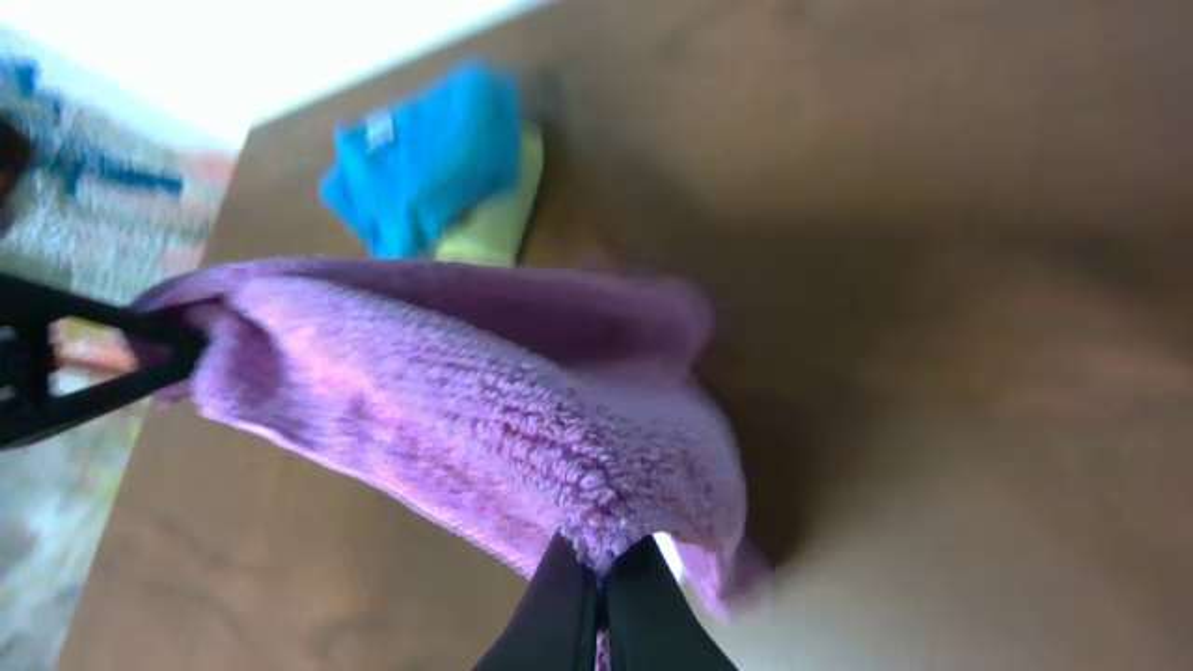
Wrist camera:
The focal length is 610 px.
> Length of the blue cloth at (x=429, y=157) (longest side)?
Options: 16.3 centimetres | 7.5 centimetres | 1.6 centimetres | 3.5 centimetres
16.3 centimetres
